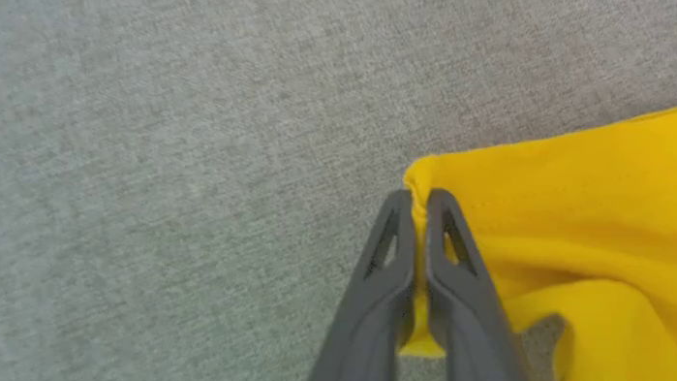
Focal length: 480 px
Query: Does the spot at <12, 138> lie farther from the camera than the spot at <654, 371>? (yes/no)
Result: Yes
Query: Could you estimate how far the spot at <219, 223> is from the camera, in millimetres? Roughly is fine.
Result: About 130 mm
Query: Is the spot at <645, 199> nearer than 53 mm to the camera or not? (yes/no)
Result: No
